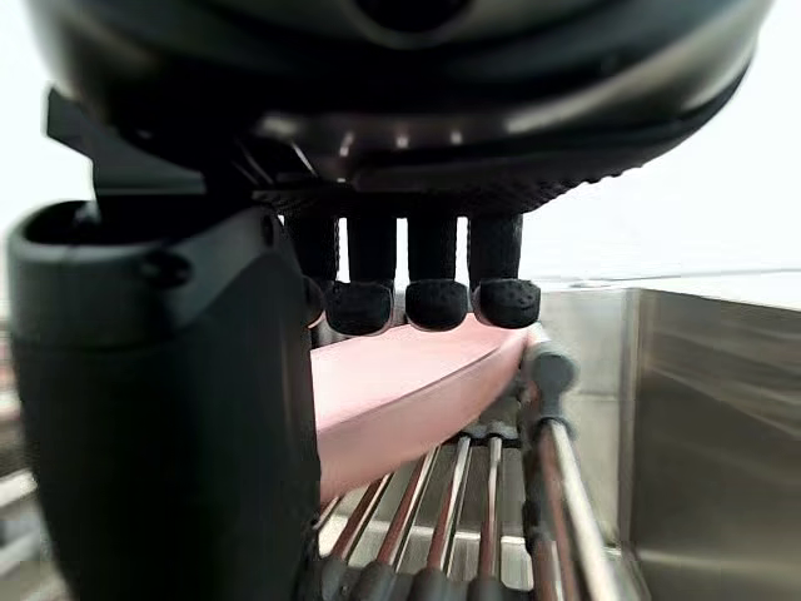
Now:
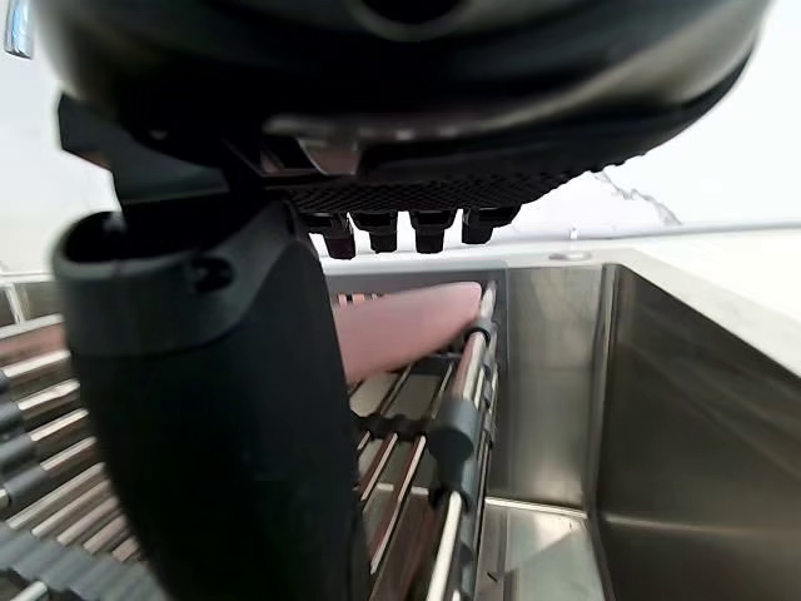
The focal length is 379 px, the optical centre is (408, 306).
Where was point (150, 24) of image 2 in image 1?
on the gripper
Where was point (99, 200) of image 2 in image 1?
hidden
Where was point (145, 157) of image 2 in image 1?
on the gripper
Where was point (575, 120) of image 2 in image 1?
on the gripper
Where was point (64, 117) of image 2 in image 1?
on the gripper
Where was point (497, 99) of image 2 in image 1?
on the gripper
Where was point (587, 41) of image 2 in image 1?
on the gripper
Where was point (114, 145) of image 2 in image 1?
on the gripper
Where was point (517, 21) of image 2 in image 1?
on the gripper
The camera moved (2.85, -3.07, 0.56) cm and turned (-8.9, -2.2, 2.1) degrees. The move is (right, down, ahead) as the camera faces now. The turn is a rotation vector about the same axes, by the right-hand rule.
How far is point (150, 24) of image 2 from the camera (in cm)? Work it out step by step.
In image 1: it moves with the camera, so can't triangulate
Depth by eye ≈ 3.9 cm
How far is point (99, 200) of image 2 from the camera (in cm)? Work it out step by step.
In image 1: hidden, so can't triangulate
Depth by eye ≈ 52.7 cm
